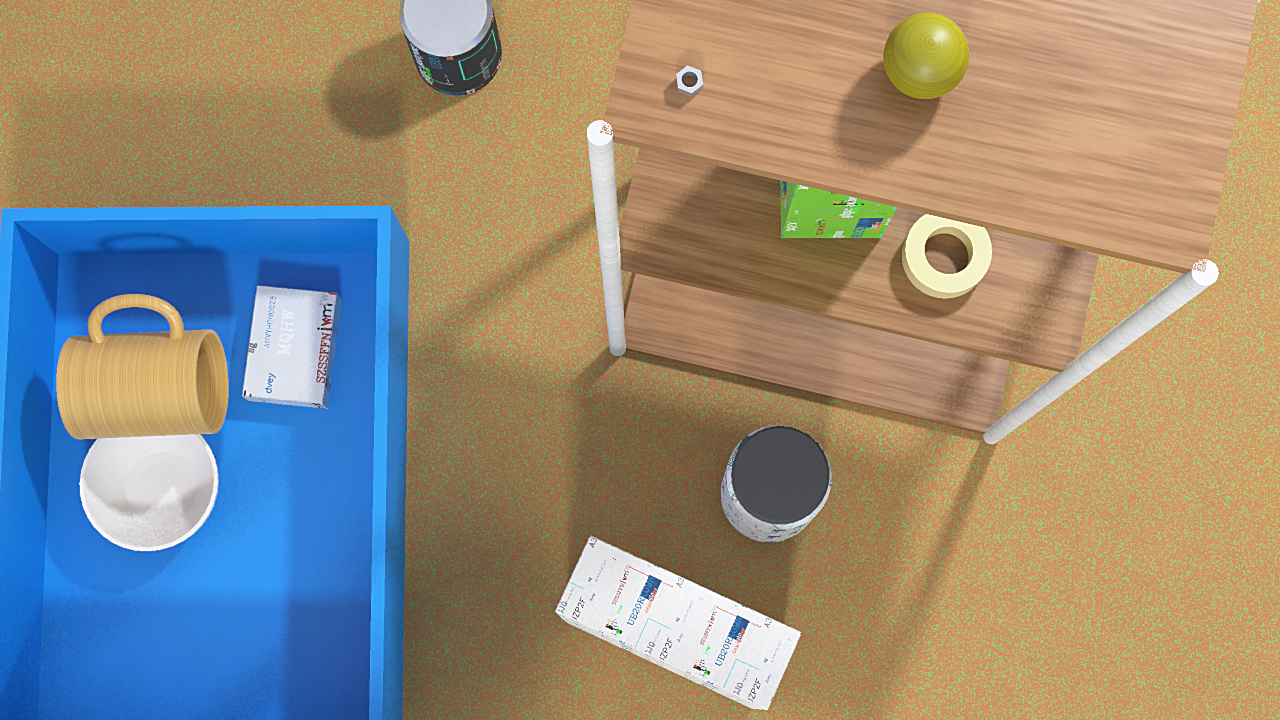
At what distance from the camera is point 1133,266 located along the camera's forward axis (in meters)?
1.62

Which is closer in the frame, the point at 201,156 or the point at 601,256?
the point at 601,256

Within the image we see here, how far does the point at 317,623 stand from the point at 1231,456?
75.2 cm

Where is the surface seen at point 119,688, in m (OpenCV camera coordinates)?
(-0.415, 0.262, 1.559)

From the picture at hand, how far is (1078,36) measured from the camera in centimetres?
100.5

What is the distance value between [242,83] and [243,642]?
0.47m

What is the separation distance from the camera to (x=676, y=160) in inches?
51.55

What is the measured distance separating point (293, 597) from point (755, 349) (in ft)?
1.39

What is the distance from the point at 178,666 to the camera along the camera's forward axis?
156.2 cm

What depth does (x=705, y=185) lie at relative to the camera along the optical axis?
1.31 m

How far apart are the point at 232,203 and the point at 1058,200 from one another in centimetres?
84.6

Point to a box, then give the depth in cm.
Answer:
(677, 624), 136.5 cm

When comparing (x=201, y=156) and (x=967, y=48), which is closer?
(x=967, y=48)

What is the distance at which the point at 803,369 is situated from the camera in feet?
5.23

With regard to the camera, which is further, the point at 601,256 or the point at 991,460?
the point at 991,460

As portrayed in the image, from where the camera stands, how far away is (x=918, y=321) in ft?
4.23

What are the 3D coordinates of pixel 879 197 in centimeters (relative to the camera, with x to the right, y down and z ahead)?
(12.1, -8.2, 99.1)

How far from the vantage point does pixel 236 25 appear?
1.66 m

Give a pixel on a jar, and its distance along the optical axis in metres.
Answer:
[775,483], 1.442 metres
